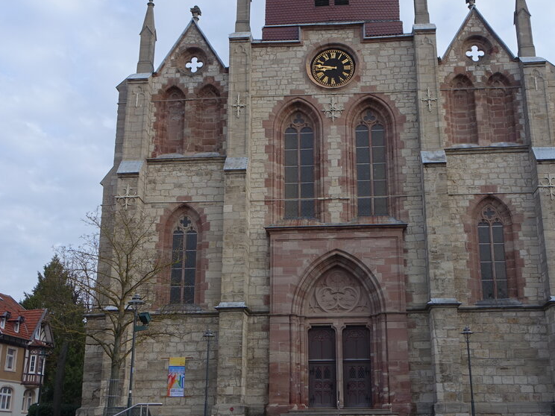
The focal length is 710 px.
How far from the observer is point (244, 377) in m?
22.6

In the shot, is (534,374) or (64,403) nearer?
(534,374)

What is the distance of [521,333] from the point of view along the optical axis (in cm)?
2293

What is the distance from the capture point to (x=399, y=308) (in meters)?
23.3

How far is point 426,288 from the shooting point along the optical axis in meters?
23.5

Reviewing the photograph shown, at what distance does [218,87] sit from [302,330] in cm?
984

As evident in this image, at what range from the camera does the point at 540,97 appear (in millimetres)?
24983

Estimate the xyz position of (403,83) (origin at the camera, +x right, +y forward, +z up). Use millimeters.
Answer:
(4712, 26136, 4628)

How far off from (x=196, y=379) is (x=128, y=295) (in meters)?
4.08

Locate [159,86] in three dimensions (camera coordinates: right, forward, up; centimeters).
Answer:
(-454, 2744, 467)

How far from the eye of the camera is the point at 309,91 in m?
26.6

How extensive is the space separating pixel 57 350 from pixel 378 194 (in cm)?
2020

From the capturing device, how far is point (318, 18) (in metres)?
29.7

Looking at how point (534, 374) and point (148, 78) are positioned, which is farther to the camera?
point (148, 78)

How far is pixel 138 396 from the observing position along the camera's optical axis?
23587mm

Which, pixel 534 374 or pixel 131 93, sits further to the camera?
pixel 131 93

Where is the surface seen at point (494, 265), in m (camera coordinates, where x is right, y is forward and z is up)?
(7.53, 24.23, -2.00)

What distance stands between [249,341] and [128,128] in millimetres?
9117

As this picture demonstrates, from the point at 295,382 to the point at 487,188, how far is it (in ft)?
31.0

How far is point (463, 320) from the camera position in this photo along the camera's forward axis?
23.3m

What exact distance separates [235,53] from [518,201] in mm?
11666
